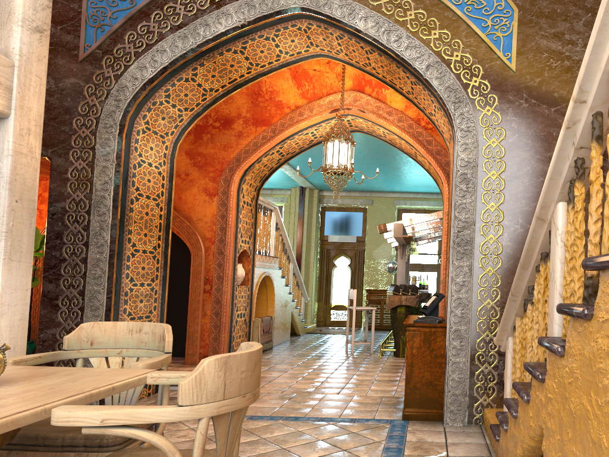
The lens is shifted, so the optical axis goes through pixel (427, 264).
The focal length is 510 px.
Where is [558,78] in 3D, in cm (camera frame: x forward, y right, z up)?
(547, 139, 201)

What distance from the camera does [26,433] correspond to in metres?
2.48

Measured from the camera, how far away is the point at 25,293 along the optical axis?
11.4 ft

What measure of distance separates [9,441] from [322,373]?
19.5 feet

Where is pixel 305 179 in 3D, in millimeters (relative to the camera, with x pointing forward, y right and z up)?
(14611, -3540, 2462)

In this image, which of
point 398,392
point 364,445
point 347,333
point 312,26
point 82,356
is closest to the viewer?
point 82,356

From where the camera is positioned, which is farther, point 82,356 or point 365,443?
point 365,443

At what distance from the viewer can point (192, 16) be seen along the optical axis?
5518mm

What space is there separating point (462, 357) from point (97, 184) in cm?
427

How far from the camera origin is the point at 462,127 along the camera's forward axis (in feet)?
17.5

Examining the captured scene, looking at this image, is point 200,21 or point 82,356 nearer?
point 82,356

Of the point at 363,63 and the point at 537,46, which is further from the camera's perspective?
the point at 363,63

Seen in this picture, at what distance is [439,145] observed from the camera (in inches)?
341

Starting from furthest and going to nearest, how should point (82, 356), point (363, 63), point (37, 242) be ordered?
1. point (37, 242)
2. point (363, 63)
3. point (82, 356)

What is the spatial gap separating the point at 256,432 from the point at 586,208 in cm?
401

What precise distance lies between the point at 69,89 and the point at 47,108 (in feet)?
1.02

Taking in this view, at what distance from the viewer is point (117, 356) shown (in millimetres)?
3120

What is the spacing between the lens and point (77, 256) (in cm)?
542

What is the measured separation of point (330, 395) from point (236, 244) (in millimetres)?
3695

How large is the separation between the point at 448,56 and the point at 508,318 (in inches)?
121

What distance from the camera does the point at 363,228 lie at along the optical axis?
1655cm

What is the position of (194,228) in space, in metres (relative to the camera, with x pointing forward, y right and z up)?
(8.64, -3.96, 0.61)

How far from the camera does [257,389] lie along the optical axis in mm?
2087
